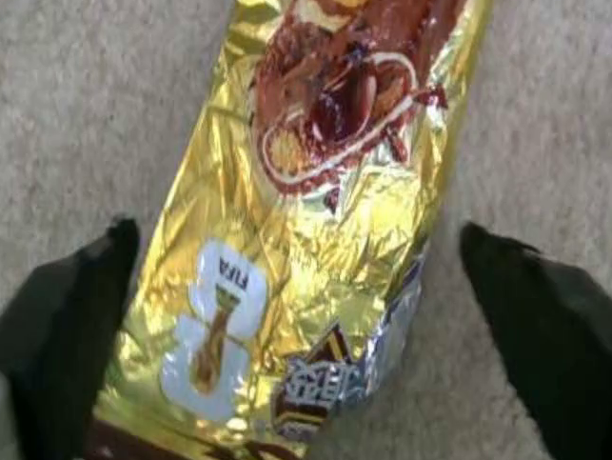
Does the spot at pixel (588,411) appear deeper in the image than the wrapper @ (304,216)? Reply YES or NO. NO.
